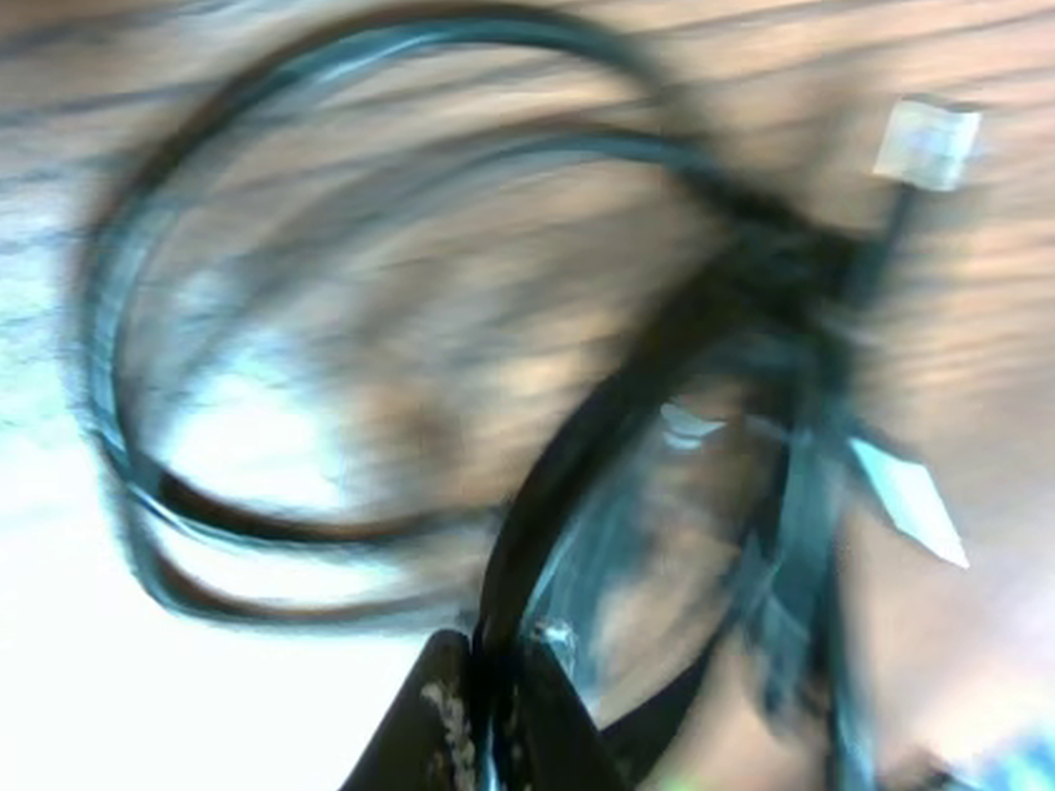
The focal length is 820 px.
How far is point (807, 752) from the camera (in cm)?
34.5
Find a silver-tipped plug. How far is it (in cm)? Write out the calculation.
Position in the image: (933, 131)
Endpoints: (917, 184), (941, 105)
Apparent span = √((941 − 917)² + (184 − 105)²) = 83 px
Actual span ≈ 1.6 cm
Depth = focal length × actual span / apparent span = 820 × 1.6 / 83 = 15.8 cm
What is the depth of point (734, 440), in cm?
18.9
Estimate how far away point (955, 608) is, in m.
0.334
